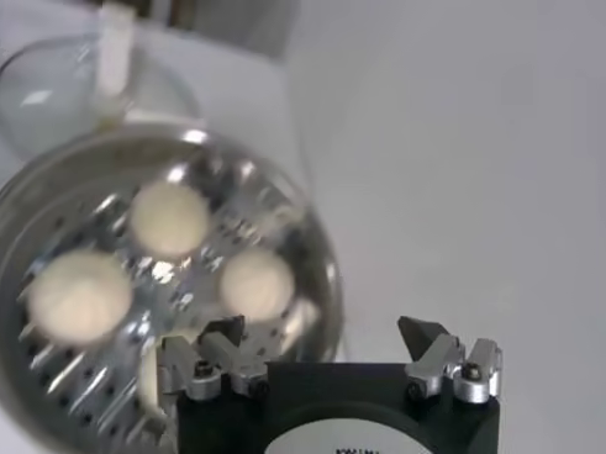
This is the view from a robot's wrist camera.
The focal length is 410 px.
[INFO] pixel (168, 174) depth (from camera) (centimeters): 44
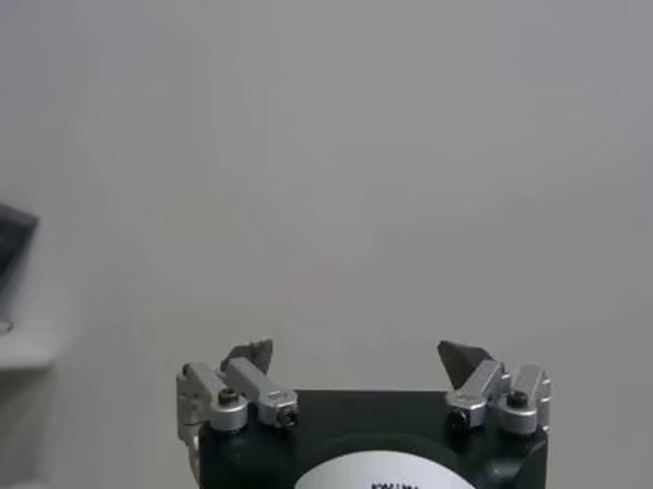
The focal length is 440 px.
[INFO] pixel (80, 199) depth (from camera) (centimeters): 64
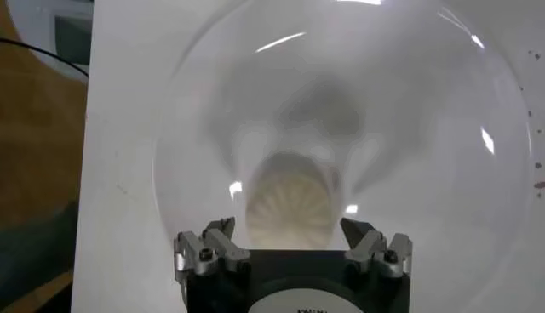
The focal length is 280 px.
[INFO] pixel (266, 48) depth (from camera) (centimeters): 24
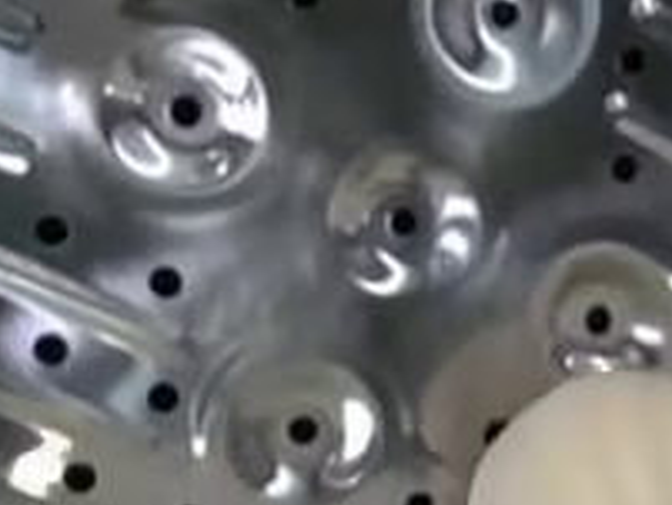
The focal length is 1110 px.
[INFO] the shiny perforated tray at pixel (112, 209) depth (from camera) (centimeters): 25
